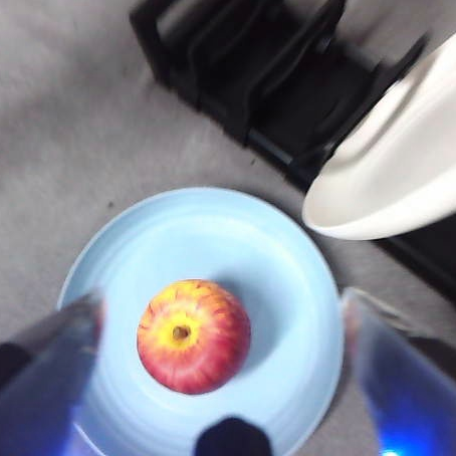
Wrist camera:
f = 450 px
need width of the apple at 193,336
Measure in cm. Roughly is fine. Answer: Roughly 7 centimetres.
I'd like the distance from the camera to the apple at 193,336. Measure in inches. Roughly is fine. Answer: Close to 10 inches.
